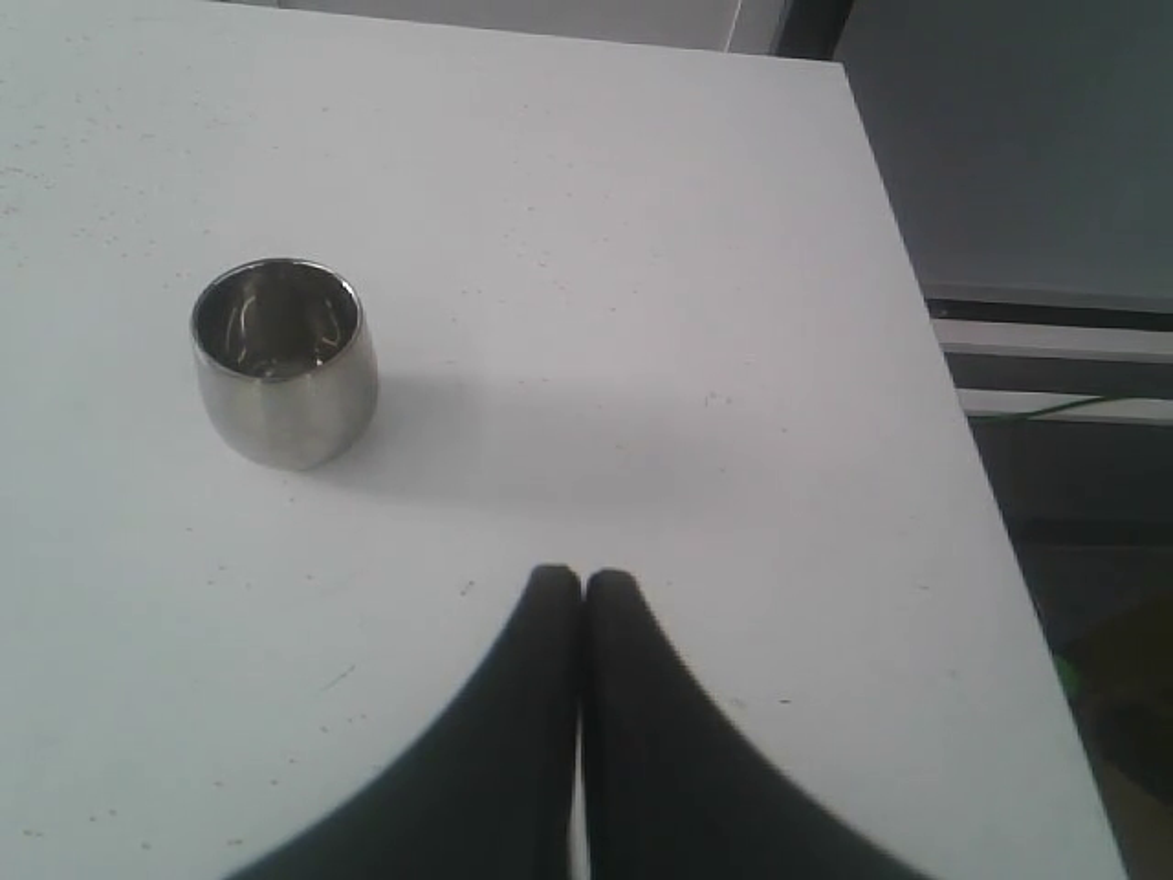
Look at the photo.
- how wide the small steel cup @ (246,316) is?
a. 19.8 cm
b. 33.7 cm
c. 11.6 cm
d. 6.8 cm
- d
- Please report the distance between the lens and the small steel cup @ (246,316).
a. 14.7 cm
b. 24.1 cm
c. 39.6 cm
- c
